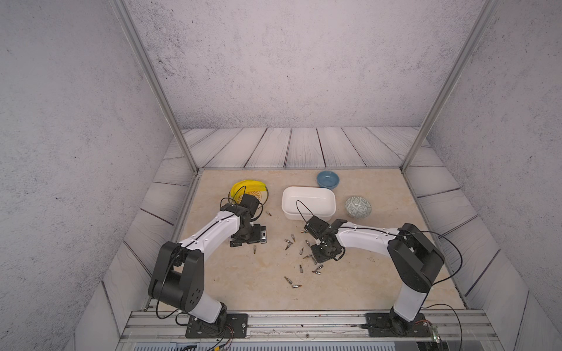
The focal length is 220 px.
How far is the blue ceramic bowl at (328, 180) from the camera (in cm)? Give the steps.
True size ≈ 11.6 cm
Edge pixels: (317, 180), (339, 180)
Size in pixels = 339 - 317 = 22 px
Distance from the camera = focal length × true size / size in pixels = 220 × 11.6 / 22 = 116.0 cm
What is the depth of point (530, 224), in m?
0.618
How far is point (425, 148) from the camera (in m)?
1.089
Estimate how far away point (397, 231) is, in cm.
52.4
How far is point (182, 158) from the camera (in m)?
1.146
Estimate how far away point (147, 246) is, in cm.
85.5
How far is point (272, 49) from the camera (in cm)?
82.6
